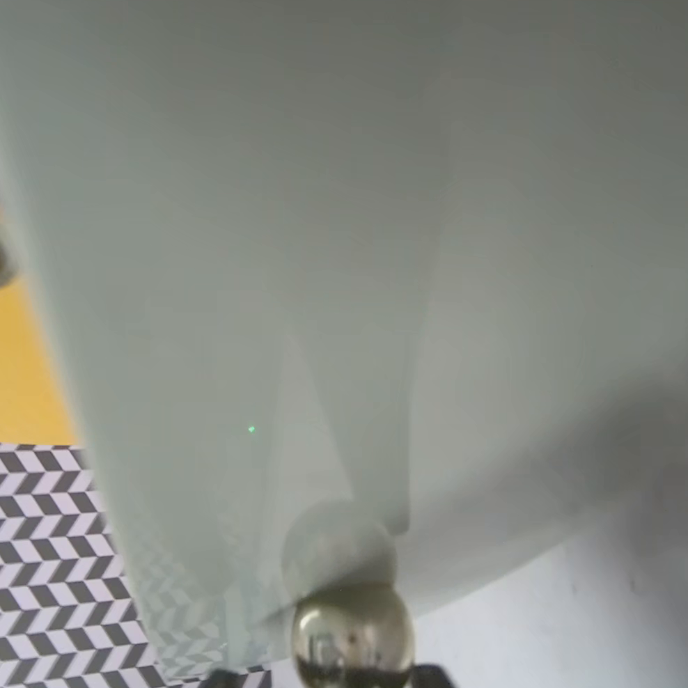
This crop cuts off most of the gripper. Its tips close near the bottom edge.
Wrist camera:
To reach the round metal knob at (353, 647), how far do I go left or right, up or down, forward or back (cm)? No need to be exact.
1 right / 2 up / 1 back
